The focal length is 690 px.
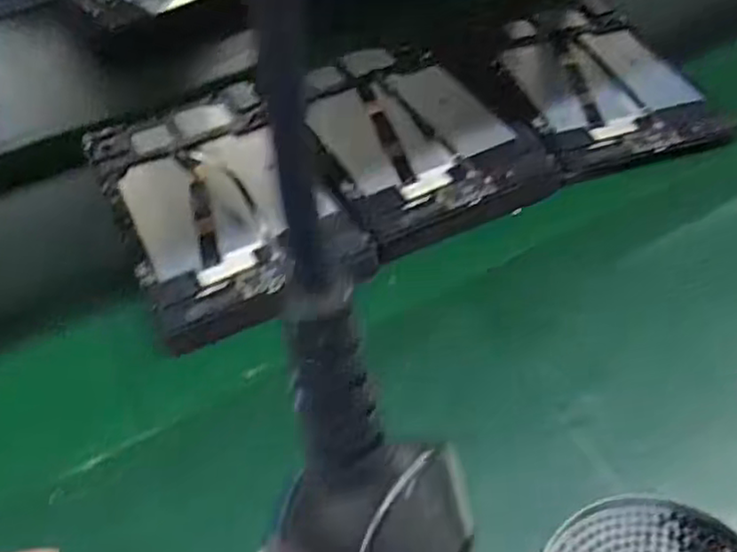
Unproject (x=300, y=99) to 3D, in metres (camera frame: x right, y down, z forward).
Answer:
(-0.054, -0.141, 0.555)

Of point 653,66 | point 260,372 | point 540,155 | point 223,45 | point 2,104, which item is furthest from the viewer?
point 2,104

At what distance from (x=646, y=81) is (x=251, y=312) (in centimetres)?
36.5

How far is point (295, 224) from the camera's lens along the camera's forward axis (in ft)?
1.53

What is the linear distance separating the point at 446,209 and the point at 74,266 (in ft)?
1.04

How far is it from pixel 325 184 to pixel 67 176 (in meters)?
0.24

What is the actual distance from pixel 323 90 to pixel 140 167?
0.513ft

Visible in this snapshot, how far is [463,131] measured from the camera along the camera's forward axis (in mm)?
519

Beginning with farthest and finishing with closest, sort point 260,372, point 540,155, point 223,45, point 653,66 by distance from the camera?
point 223,45
point 653,66
point 540,155
point 260,372

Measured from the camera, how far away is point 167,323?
0.43m

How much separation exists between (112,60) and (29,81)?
0.607 ft

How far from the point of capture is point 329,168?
50.7 centimetres

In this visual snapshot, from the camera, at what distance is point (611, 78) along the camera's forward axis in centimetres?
55.8

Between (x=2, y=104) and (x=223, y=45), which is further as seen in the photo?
(x=2, y=104)

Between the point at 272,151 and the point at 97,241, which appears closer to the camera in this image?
the point at 272,151

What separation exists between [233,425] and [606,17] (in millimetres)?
475

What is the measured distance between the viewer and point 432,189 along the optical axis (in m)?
0.48

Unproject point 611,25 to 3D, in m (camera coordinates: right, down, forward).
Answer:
(0.212, -0.219, 0.606)

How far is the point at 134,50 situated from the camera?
26.12 inches

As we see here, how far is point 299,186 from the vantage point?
1.620ft

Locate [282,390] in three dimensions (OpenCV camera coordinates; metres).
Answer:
(-0.051, 0.068, 0.410)

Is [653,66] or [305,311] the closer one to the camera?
[305,311]

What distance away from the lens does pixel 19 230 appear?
0.56 metres
